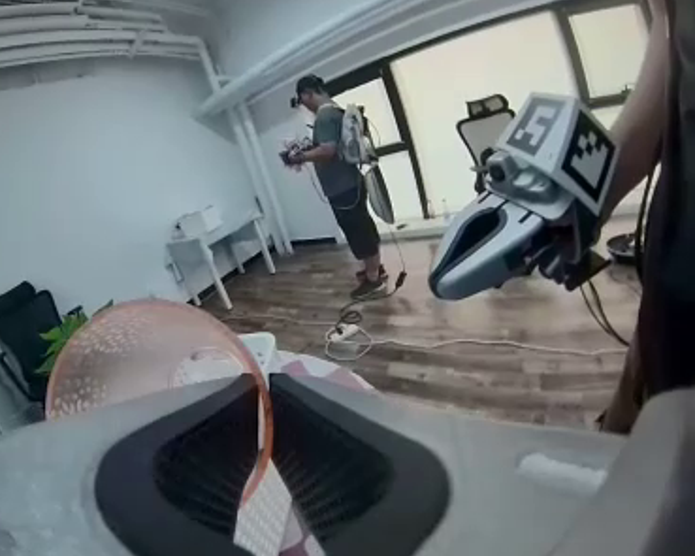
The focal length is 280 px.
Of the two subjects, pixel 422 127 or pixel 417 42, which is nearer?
pixel 417 42

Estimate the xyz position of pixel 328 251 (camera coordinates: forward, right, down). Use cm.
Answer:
(330.7, -21.1, -30.2)

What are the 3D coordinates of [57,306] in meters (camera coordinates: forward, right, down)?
(1.532, -2.247, 0.323)

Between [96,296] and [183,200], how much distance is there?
4.434 ft

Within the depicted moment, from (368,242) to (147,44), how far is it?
285.8 cm

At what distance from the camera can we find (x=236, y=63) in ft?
8.244

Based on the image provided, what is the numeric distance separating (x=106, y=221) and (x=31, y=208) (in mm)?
671

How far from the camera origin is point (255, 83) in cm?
238.0

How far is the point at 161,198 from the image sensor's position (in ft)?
7.779

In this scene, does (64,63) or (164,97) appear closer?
(64,63)

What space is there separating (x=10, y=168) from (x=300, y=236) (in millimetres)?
3196

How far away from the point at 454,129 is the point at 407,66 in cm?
78.3

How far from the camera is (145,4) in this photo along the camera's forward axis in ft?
4.889

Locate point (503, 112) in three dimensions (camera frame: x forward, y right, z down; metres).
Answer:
(2.053, 1.331, -1.261)

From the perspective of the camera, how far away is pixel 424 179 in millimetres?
3025

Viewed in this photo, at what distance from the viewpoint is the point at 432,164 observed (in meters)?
2.925

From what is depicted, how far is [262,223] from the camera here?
346.3 cm

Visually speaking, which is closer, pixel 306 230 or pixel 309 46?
pixel 309 46

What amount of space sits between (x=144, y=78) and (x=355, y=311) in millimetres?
3183

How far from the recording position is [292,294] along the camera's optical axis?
2.563 m

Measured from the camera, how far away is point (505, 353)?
143.9cm
